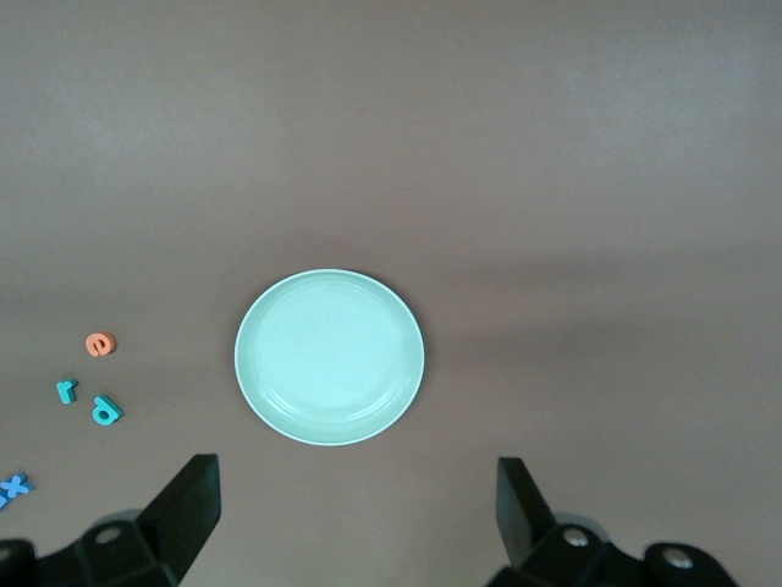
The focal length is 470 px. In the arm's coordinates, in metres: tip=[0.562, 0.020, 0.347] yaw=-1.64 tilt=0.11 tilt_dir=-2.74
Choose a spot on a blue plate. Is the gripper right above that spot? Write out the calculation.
Blue plate: pixel (330, 355)
Spot straight below the gripper: (364, 285)
Error right in the picture ≈ -0.040 m
Error up in the picture ≈ -0.079 m
Picture right, in the arm's axes = (cos(yaw), sin(yaw)) = (cos(-1.64), sin(-1.64)) = (-0.069, -0.998)
Picture up, in the arm's axes = (-sin(yaw), cos(yaw)) = (0.998, -0.069)
Move = error right * picture right + error up * picture up = -0.040 * (-0.069, -0.998) + (-0.079) * (0.998, -0.069) = (-0.076, 0.045) m
New position = tip + move = (0.562, 0.020) + (-0.076, 0.045) = (0.486, 0.065) m
Distance to move = sqrt((-0.076)^2 + 0.045^2) = 0.088 m
Lined up (within 0.02 m)? 0.088 >= 0.02, so no
